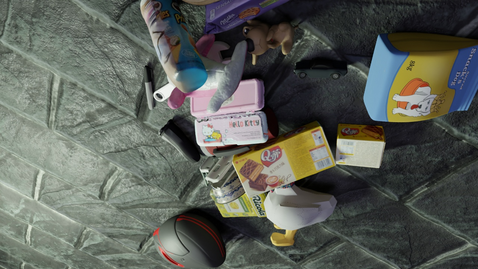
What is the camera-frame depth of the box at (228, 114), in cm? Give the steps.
Edges: (190, 113), (265, 113)
Actual span across the line of sight ≈ 17.8 cm
Span in the image = 265 − 190 = 75 px
Focal length ≈ 340 px
Depth = focal length × actual span ÷ span in the image = 340 × 17.8 ÷ 75 = 80.7 cm
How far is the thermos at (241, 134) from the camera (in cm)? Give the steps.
Edges: (196, 139), (278, 126)
Actual span across the line of sight ≈ 21.2 cm
Span in the image = √((278 − 196)² + (139 − 126)²) = 83 px
Depth = focal length × actual span ÷ span in the image = 340 × 21.2 ÷ 83 = 86.8 cm
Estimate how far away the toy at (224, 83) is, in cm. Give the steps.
Edges: (169, 106), (251, 40)
Actual span across the line of sight ≈ 22.9 cm
Span in the image = √((251 − 169)² + (106 − 40)²) = 105 px
Depth = focal length × actual span ÷ span in the image = 340 × 22.9 ÷ 105 = 74.2 cm
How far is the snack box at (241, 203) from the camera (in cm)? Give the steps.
Edges: (209, 194), (265, 198)
Actual span across the line of sight ≈ 17.7 cm
Span in the image = √((265 − 209)² + (198 − 194)²) = 56 px
Depth = focal length × actual span ÷ span in the image = 340 × 17.7 ÷ 56 = 107.5 cm
